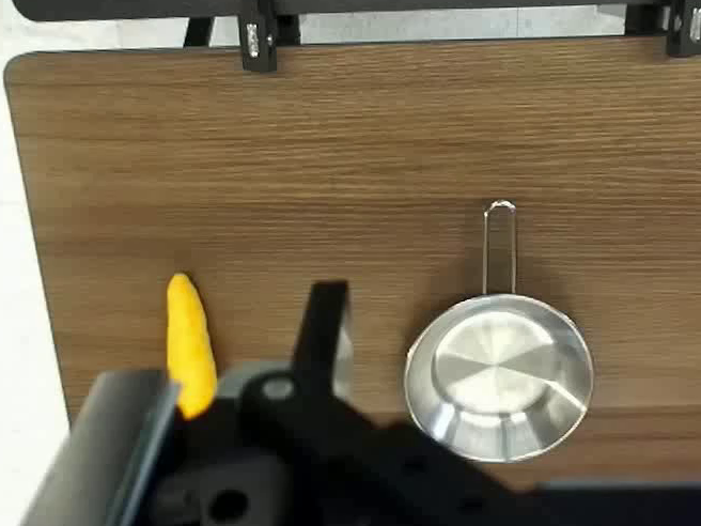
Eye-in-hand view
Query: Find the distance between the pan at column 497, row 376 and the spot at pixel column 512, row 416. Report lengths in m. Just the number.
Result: 0.035
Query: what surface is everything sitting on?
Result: a brown wood-grain tabletop
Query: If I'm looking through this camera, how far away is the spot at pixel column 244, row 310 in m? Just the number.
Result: 0.589
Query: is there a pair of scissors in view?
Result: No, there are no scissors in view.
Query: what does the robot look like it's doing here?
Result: It looks like it's going for the yellow carrot-shaped item, possibly to put it in the metal pan.
